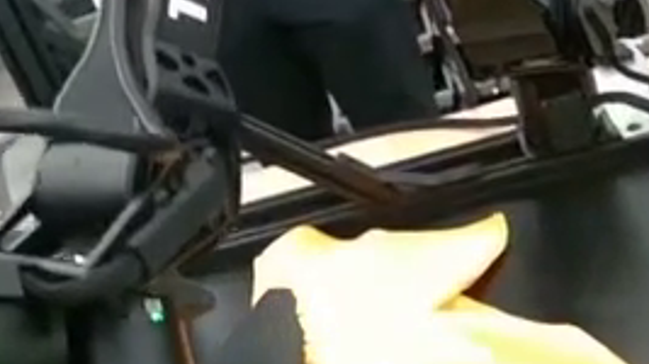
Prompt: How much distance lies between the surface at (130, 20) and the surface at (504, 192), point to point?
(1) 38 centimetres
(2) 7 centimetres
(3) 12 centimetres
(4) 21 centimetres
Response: 1

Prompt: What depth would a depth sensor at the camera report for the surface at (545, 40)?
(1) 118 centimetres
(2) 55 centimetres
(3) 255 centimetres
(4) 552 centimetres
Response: 2

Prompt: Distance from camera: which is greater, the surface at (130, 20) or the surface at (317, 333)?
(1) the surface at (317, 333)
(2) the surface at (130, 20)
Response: 2

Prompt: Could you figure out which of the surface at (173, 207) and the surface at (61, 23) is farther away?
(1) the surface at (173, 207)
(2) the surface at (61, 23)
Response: 2

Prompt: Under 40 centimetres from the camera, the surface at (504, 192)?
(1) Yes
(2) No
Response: 2

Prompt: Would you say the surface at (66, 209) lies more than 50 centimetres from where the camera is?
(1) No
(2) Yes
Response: 1

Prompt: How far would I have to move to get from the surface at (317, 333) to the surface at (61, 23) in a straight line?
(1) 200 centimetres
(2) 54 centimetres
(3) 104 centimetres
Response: 2

